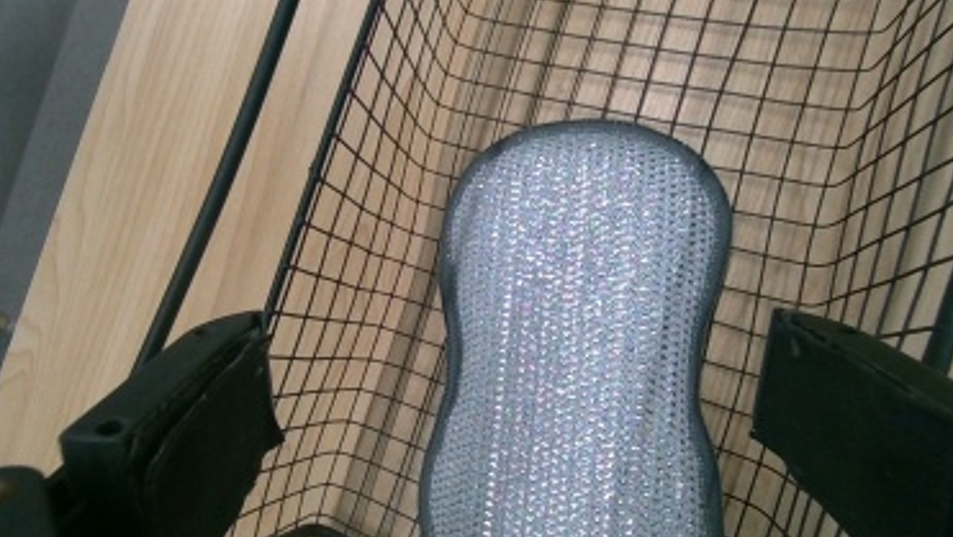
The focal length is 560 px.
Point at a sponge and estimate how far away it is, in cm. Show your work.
Position in the image: (581, 368)
Edge pixels: (448, 362), (699, 371)
Size in the image = √((699 - 448)² + (371 - 362)²) = 251 px
Real size ≈ 8.3 cm
Depth = focal length × real size / size in the image = 560 × 8.3 / 251 = 18.5 cm
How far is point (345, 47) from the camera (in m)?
0.251
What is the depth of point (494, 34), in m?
0.227
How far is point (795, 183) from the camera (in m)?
0.185
